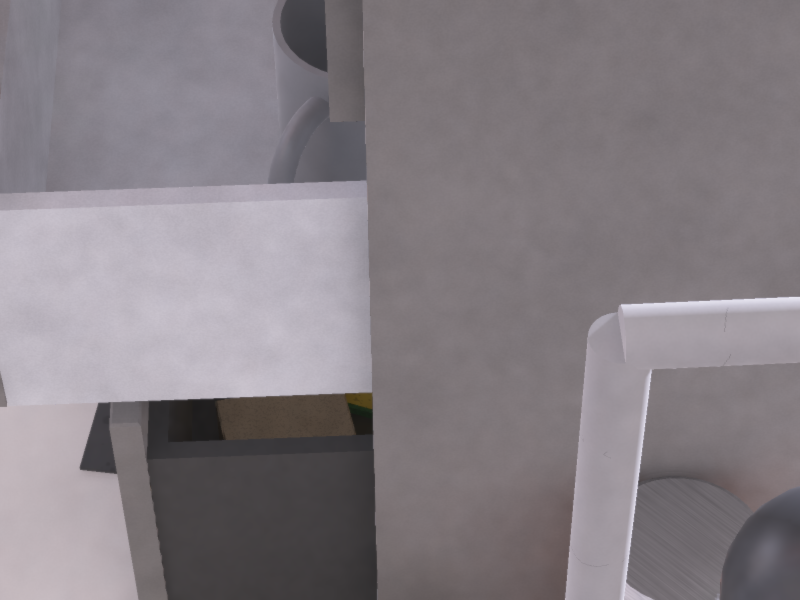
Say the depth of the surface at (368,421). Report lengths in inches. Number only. 40.1
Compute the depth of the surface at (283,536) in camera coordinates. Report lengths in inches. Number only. 36.2
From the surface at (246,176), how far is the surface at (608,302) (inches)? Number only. 7.7
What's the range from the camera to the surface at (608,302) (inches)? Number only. 31.2
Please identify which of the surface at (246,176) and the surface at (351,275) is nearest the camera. surface at (351,275)
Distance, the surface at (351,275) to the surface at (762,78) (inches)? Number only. 6.7
